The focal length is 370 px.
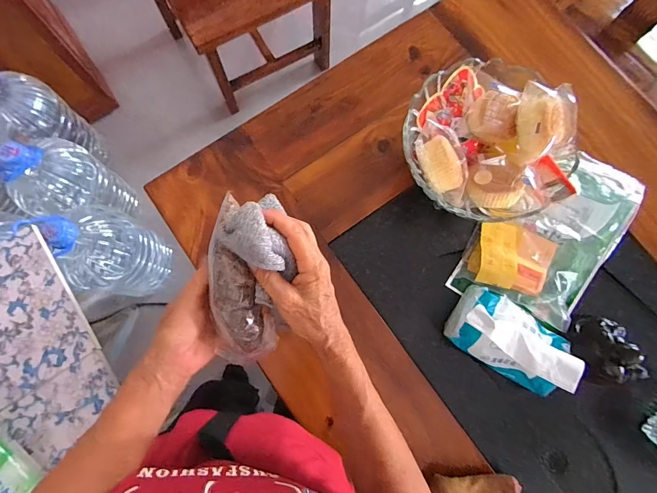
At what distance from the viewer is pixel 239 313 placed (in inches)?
13.59

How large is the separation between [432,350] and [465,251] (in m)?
0.161

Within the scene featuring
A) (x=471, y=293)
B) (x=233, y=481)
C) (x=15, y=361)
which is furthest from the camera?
(x=15, y=361)

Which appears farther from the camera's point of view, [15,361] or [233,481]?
[15,361]

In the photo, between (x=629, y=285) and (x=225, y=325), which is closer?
(x=225, y=325)

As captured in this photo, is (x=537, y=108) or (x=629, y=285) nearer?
(x=537, y=108)

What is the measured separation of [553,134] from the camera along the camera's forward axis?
45.3cm

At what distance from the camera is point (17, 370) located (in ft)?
2.201

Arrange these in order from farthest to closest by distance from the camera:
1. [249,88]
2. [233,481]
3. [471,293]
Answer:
[249,88] → [471,293] → [233,481]

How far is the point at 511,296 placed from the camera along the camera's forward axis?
52.8 centimetres

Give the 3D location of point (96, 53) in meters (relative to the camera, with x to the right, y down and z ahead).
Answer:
(-0.936, -0.775, 1.442)

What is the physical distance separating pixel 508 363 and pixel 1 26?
1416 mm

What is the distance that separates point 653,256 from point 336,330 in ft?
1.932

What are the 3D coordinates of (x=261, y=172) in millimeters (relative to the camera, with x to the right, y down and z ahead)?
(-111, -121, 597)

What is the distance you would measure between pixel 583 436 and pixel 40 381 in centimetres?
92.5

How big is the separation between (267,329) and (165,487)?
161 millimetres

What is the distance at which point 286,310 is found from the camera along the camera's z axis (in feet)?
1.103

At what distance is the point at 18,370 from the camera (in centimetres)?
67.0

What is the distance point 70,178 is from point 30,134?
0.604 ft

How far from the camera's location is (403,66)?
633 mm

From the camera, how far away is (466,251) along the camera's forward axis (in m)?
0.571

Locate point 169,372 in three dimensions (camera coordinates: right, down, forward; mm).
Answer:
(-156, 124, 350)

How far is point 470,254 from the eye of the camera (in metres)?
0.567
